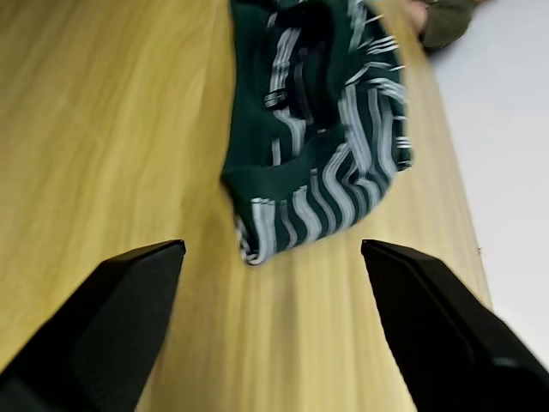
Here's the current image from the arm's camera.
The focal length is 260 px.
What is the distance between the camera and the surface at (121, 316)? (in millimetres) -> approx. 61 mm
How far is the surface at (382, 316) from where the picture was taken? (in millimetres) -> approx. 91 mm
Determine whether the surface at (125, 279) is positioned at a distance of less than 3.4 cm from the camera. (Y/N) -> N
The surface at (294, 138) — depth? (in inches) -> approx. 7.1 in
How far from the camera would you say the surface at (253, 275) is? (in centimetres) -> approx. 15.0 cm
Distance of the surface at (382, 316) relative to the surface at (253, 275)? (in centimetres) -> approx. 7.7 cm
